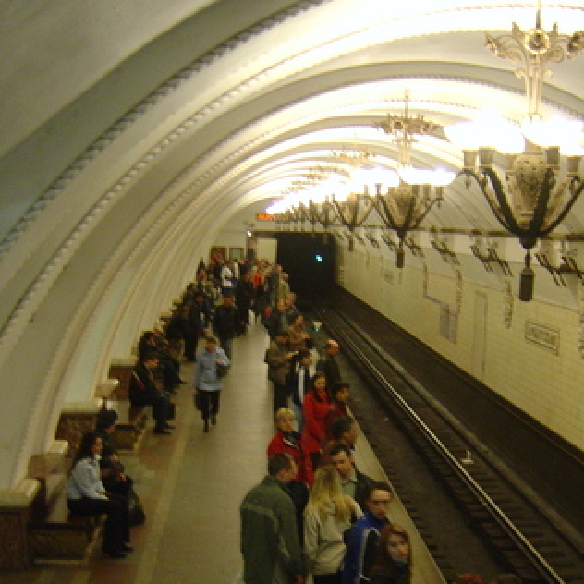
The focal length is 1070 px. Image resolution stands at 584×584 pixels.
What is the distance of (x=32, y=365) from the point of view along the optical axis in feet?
25.7

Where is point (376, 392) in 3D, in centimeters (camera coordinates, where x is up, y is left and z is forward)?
(-196, -164, 2080)

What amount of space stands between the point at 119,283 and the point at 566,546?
558 centimetres

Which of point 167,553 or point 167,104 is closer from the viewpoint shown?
point 167,104

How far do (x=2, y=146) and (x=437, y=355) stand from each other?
2183 cm

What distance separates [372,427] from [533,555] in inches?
269

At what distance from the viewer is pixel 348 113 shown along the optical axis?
1464 centimetres

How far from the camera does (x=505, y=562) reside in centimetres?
1064

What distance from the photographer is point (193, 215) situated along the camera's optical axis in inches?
703

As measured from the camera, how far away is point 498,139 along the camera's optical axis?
630 cm

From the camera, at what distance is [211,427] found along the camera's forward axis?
13354 mm

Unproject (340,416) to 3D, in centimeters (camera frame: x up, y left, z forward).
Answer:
(-90, -35, 774)

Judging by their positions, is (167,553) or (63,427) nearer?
(167,553)

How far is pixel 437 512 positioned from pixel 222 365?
3139mm

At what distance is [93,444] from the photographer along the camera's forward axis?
7.74m

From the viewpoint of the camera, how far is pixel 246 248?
148 ft

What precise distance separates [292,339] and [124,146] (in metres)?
7.27

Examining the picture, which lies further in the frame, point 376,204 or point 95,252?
point 376,204

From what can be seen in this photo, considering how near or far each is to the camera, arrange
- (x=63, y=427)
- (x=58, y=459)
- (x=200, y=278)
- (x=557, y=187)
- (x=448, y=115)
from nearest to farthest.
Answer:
(x=557, y=187)
(x=58, y=459)
(x=63, y=427)
(x=448, y=115)
(x=200, y=278)

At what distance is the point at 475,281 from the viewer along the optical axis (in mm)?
20319

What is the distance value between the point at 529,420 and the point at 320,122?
5.64 m

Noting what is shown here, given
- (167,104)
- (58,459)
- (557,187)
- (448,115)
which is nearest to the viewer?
(167,104)

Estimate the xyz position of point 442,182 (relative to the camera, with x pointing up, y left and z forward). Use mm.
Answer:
(1094, -1502, 10722)
